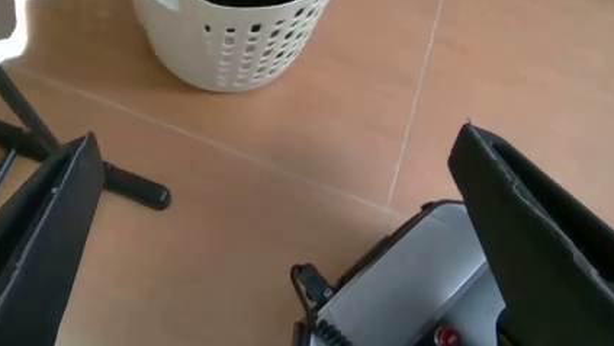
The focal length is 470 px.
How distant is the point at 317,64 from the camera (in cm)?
96.9

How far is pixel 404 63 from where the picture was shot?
1.022 meters

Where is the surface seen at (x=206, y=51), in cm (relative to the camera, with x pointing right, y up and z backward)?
(-15.5, 18.7, -70.8)

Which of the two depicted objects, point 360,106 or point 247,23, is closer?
point 247,23

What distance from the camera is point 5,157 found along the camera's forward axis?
745mm

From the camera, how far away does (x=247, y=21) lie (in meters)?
0.620

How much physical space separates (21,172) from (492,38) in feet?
3.304

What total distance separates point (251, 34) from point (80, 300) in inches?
19.94

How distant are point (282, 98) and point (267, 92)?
0.031 metres

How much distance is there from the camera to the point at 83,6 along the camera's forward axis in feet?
2.952

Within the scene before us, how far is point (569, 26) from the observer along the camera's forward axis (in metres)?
1.134

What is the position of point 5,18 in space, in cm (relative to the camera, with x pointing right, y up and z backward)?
(-55.5, 28.6, -79.1)

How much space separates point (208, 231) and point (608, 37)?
0.992 meters

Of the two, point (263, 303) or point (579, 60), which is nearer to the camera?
point (263, 303)

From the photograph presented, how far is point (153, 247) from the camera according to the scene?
0.778m

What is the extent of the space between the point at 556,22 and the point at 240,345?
0.984 metres

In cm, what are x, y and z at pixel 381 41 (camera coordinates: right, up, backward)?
(15.3, 28.0, -102.5)

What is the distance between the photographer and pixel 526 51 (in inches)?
42.94

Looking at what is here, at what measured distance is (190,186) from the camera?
0.826 meters

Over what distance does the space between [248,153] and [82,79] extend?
13.80 inches
